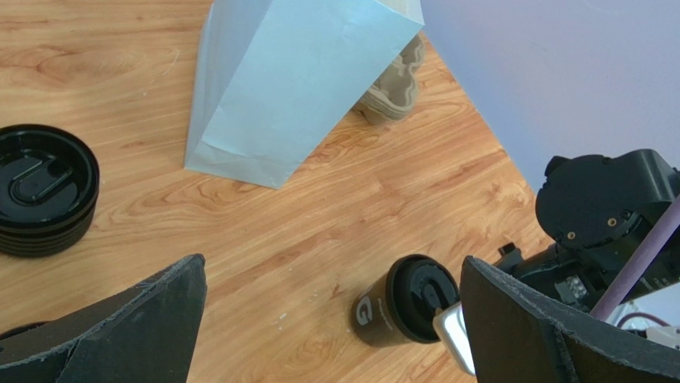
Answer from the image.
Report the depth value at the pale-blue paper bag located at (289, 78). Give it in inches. ~15.5 inches
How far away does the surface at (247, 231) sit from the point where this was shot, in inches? ~19.8 inches
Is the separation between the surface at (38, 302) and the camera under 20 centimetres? No
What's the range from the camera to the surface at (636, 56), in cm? ~75.1 centimetres
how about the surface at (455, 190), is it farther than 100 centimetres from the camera No
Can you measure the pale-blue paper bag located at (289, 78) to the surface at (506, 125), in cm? ~64.3 centimetres
